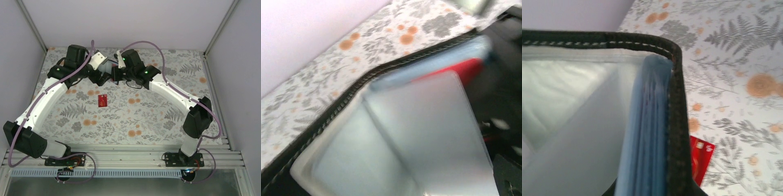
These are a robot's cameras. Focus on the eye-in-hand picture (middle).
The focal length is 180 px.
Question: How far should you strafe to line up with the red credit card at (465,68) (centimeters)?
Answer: That's 2.6 centimeters to the right.

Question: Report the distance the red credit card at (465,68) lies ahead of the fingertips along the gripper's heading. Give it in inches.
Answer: Roughly 0.6 inches.

